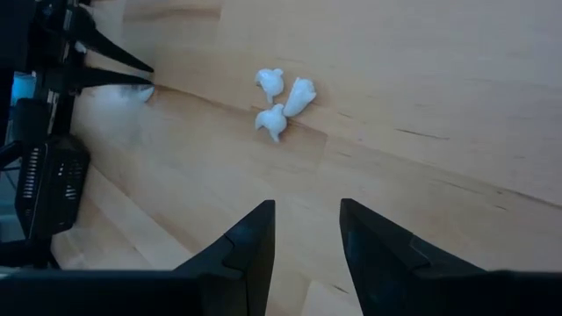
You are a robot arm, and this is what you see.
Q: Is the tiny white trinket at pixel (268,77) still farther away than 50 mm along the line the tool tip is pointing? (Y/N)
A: Y
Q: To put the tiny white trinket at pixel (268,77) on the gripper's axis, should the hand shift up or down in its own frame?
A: up
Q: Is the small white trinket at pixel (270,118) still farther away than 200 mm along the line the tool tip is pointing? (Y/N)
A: N
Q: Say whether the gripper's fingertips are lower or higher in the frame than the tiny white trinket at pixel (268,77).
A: lower
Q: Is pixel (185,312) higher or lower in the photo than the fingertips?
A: lower
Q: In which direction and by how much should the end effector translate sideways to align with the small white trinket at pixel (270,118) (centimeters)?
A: 2.0 cm left
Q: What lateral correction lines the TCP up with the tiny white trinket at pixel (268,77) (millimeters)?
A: 22 mm left
